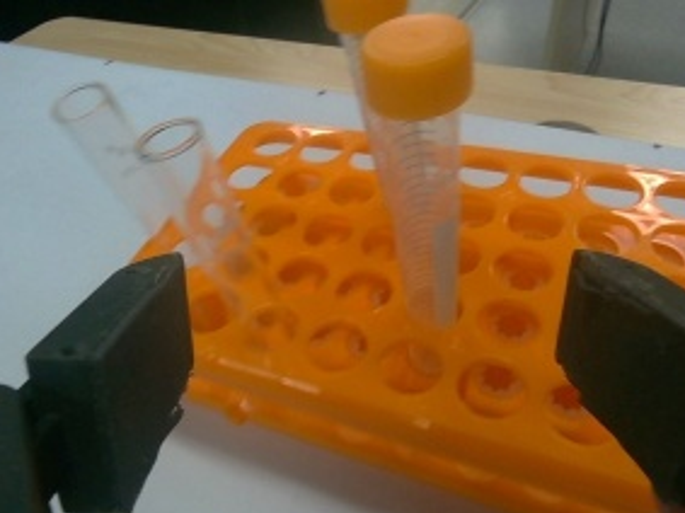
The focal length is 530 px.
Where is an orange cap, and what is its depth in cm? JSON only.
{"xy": [415, 52], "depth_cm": 9.2}
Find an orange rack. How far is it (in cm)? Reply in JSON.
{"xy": [446, 405], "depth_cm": 13.9}
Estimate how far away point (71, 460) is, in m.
0.069
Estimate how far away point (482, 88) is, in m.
0.369
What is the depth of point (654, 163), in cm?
26.5
